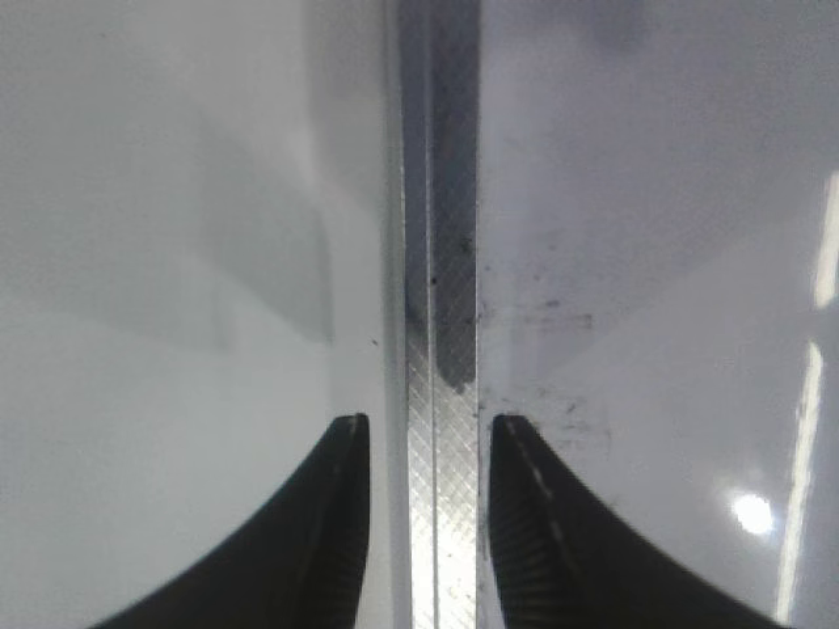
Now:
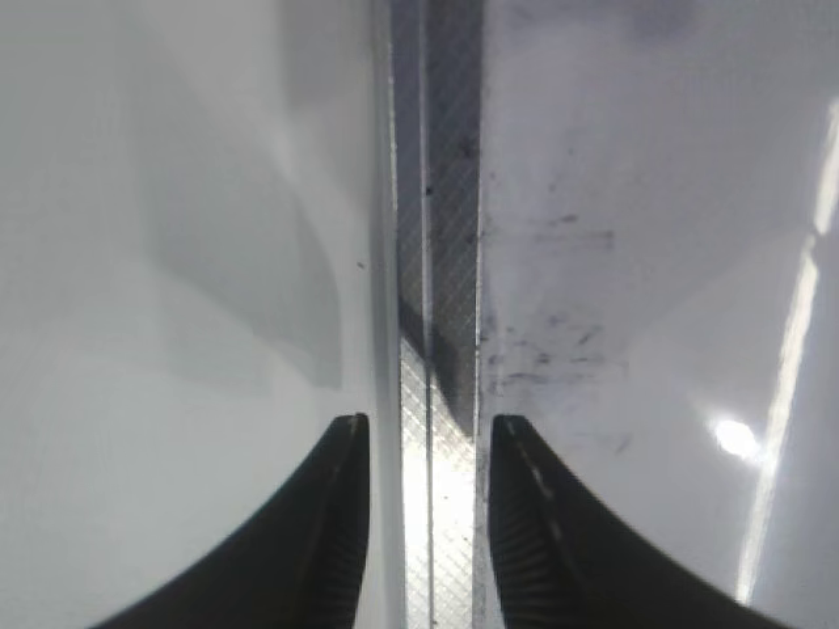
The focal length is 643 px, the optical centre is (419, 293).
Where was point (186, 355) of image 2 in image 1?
[223, 421]
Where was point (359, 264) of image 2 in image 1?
[374, 341]
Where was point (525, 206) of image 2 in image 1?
[515, 293]
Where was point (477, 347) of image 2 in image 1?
[476, 415]
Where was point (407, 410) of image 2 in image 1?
[414, 472]
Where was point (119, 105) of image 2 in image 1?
[180, 212]
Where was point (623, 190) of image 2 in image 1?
[599, 280]
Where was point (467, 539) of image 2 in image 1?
[469, 596]
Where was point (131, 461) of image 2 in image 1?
[169, 517]
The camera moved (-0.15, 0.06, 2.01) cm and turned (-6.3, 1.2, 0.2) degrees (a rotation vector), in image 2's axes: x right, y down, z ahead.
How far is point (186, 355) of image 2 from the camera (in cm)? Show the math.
Match in image 1: (223, 421)
Lens distortion: small
With the camera's turn undone = (223, 421) rotated by (6.3, -1.2, -0.2) degrees = (212, 350)
Disparity in x = 212 − 186 = 26 px
Pixels from centre = 212 − 419 = -207 px
Depth = (focal length × move right − pixels from centre × move ahead) ÷ disparity = (643 × (-0.15) − (-207) × 2.01) ÷ 26 = (-96.45 − (-416.07)) ÷ 26 = 319.62 ÷ 26 = 12.3 cm
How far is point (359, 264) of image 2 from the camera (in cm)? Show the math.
Match in image 1: (374, 341)
Lens distortion: small
With the camera's turn undone = (374, 341) rotated by (6.3, -1.2, -0.2) degrees = (361, 270)
Disparity in y = 270 − 264 = 6 px, too small to triangulate
Estimated depth ≈ 12.6 cm
